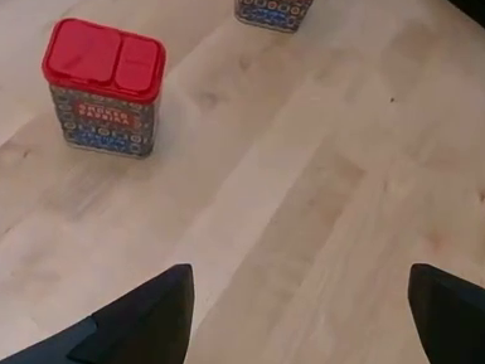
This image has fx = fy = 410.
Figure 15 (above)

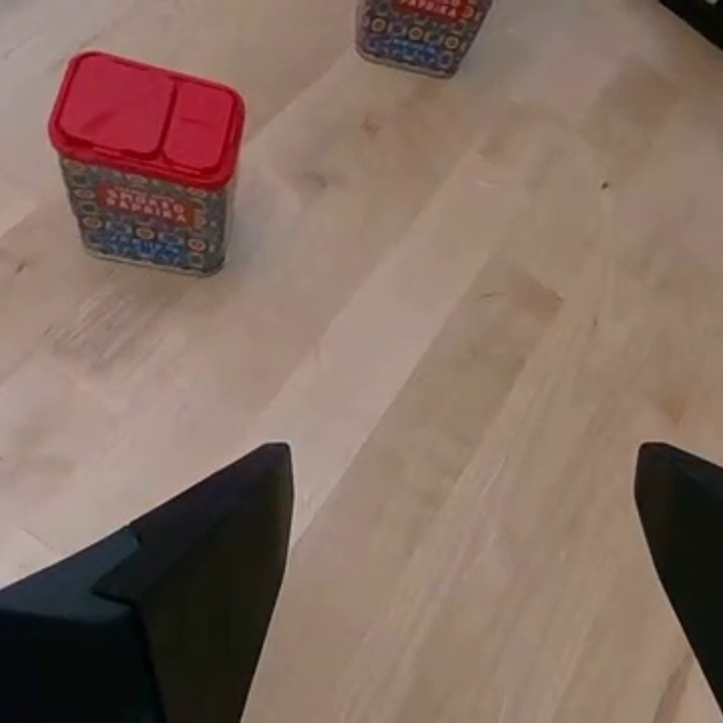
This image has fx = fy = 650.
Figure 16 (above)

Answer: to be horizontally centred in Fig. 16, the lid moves right.
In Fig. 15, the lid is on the left.
